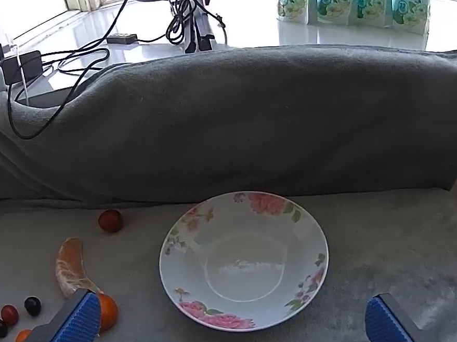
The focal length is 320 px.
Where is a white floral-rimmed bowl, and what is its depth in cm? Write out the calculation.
Position in the image: (244, 260)
Edges: (159, 261), (327, 261)
Size in pixels = 327 - 159 = 168 px
Actual size ~ 17.9 cm
Depth = focal length * actual size / size in pixels = 320 * 17.9 / 168 = 34.1 cm
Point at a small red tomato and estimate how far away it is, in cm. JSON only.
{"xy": [112, 220], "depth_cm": 40.2}
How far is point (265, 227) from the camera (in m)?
0.380
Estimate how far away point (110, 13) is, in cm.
75.4
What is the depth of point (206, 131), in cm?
35.2
